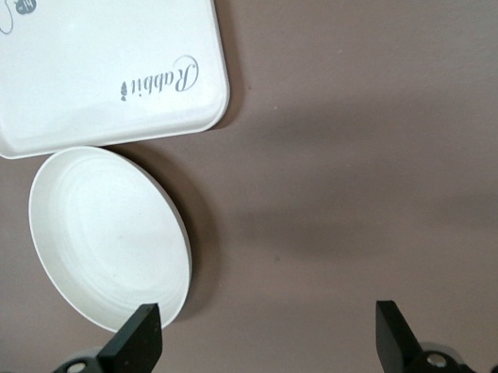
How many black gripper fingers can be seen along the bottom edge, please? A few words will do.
Two gripper fingers
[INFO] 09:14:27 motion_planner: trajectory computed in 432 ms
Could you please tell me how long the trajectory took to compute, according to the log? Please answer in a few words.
432 ms
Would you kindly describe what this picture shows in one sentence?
A white rectangular tray with grey lettering and a round white plate sit on a brownish surface, with two black gripper fingers at the bottom edge.
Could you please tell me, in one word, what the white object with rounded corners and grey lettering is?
Tray
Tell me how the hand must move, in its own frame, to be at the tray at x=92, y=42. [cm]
left by 16.3 cm; up by 15.8 cm; forward by 17.5 cm
